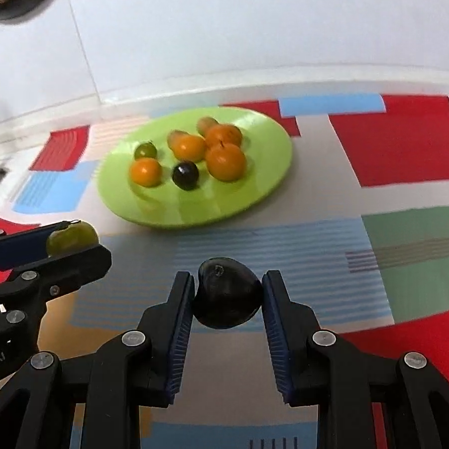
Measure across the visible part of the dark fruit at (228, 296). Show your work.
True size ≈ 2.8 cm
Opposite edges: (223, 329), (234, 259)
Size in pixels = √((234 - 223)² + (329 - 259)²) = 71 px
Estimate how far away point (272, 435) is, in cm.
14.4
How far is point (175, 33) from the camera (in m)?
0.379
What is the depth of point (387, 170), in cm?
30.7
